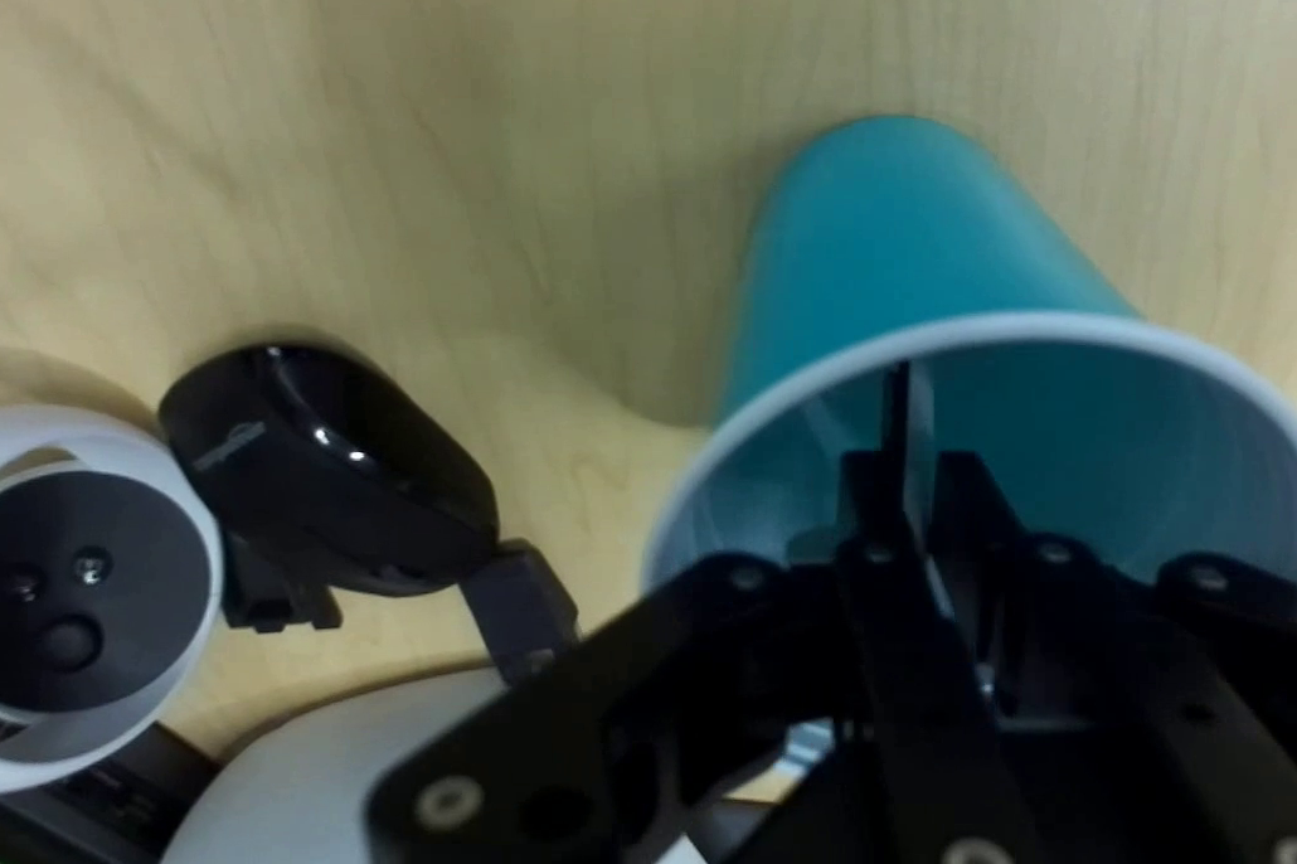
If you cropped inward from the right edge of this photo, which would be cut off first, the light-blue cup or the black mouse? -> The light-blue cup
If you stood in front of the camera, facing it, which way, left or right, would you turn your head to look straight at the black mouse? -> Right
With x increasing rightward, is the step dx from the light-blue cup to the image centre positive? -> No
